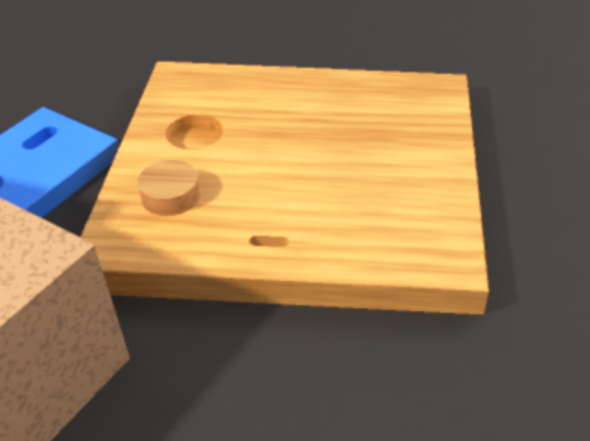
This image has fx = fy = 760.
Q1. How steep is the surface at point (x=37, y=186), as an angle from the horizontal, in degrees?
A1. 1

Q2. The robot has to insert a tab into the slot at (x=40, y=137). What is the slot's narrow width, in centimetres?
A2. 0.8

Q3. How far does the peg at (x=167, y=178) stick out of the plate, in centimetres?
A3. 0.9

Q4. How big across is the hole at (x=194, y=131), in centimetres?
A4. 2.5

